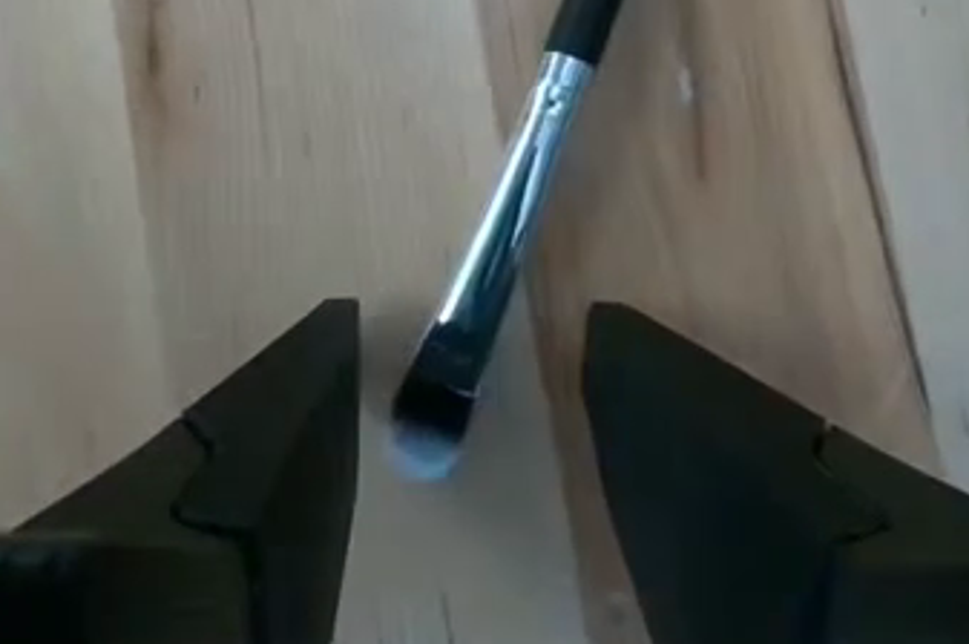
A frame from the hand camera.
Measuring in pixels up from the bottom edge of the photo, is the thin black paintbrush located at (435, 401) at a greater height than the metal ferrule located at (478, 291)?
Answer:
no
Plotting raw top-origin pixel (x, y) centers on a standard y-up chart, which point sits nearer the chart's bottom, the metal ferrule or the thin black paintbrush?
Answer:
the metal ferrule
